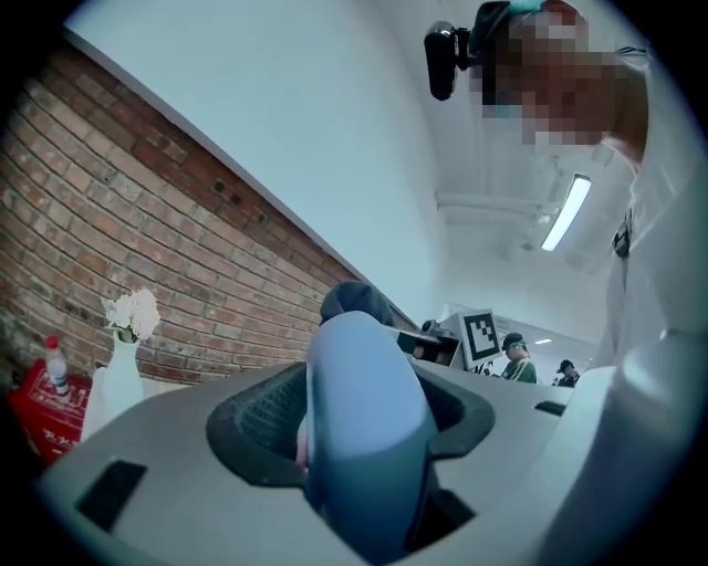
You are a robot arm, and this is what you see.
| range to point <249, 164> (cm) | 40.8 |
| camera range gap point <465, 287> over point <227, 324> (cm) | 263.9 |
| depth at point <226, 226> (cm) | 52.0 |
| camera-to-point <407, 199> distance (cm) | 129.0 |
